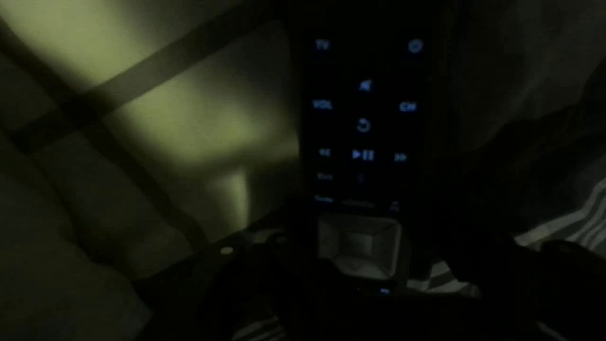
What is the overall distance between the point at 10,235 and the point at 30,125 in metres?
0.044

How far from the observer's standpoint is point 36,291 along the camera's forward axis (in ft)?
0.371

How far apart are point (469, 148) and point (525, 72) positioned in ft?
0.103

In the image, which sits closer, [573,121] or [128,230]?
[573,121]

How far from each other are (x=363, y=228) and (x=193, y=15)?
0.094 m

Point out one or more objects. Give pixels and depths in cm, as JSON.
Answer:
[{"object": "remote", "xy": [361, 139], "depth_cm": 11.4}]

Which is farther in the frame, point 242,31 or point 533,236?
point 533,236

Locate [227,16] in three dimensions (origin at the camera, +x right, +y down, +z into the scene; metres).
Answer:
(-0.025, -0.050, 0.111)

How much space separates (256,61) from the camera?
0.118m

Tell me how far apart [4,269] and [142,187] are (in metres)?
0.054

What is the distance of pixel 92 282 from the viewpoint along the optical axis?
13.3cm

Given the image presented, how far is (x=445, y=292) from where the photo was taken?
7.13 inches

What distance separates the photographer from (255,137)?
0.440 ft

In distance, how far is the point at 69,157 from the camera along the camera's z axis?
0.456 feet

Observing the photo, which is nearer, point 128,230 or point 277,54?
point 277,54

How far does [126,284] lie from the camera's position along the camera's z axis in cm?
15.5

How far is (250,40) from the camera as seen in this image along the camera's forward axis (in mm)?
115

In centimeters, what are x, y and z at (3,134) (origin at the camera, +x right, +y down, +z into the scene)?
(-11.0, -1.4, 12.7)
